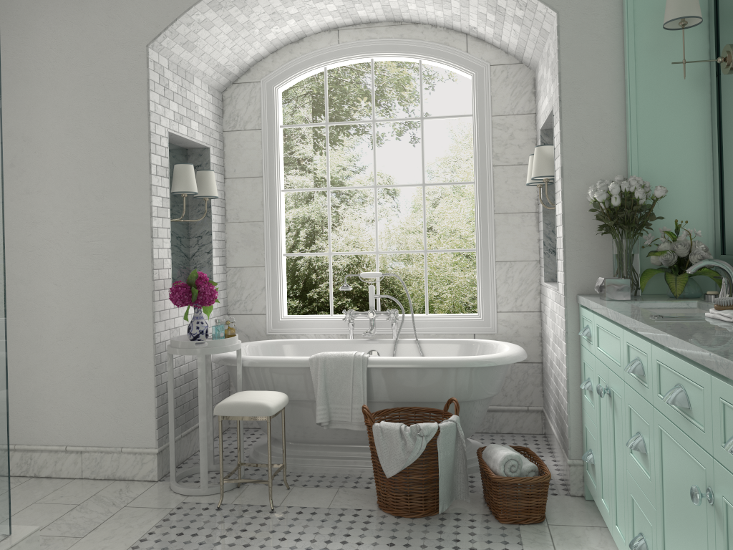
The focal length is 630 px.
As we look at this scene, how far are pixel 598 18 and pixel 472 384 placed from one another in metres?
2.25

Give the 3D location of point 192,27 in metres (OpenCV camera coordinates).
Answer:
(-1.14, -1.44, 4.15)

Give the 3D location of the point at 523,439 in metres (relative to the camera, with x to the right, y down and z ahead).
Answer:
(1.16, 1.41, 4.68)

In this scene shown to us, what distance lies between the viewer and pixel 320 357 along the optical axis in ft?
12.8

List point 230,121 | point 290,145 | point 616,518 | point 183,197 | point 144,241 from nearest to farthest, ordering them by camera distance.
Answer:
1. point 616,518
2. point 144,241
3. point 183,197
4. point 230,121
5. point 290,145

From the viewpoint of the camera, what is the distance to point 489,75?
485 centimetres

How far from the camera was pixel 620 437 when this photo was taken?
267cm

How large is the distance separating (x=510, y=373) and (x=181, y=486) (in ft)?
8.13

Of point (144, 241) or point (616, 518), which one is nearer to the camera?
point (616, 518)

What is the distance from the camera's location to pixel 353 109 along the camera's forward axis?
33.5 ft

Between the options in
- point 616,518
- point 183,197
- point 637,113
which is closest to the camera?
point 616,518

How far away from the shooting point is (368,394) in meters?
3.97

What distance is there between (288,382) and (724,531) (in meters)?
2.84

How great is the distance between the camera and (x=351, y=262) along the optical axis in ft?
33.5

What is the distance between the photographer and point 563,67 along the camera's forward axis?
360cm

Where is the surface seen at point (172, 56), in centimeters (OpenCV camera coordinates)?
(-131, -129, 428)

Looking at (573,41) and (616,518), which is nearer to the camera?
(616,518)

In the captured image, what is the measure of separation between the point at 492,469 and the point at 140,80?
3127 millimetres

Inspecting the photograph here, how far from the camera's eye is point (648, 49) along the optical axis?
11.4ft

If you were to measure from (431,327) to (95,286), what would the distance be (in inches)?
95.7

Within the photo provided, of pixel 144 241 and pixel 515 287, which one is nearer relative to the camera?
pixel 144 241

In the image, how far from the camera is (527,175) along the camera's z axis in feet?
15.8

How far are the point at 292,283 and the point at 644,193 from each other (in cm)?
771
